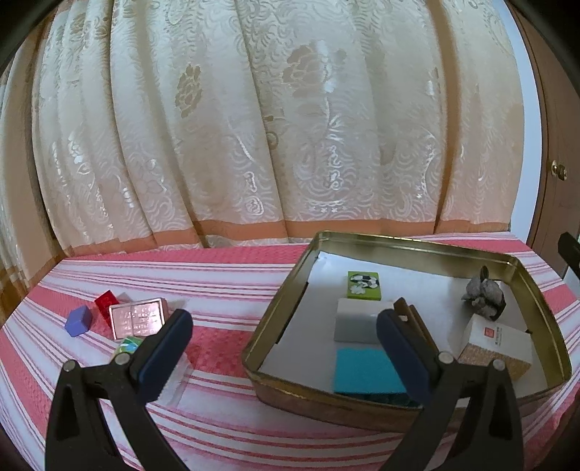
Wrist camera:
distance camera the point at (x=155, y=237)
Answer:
Along the camera's viewing axis, the point at (x=155, y=237) is 36.1 centimetres out.
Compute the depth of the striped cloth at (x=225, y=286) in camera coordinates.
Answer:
The range from the camera to the striped cloth at (x=225, y=286) is 27.3 centimetres.
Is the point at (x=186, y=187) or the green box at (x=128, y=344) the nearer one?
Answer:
For the point at (x=186, y=187) versus the green box at (x=128, y=344), closer to the camera is the green box at (x=128, y=344).
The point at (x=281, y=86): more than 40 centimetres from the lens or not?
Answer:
no
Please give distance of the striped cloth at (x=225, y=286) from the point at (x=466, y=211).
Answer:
The vector from the striped cloth at (x=225, y=286) to the point at (x=466, y=211) has a length of 43.8 centimetres.
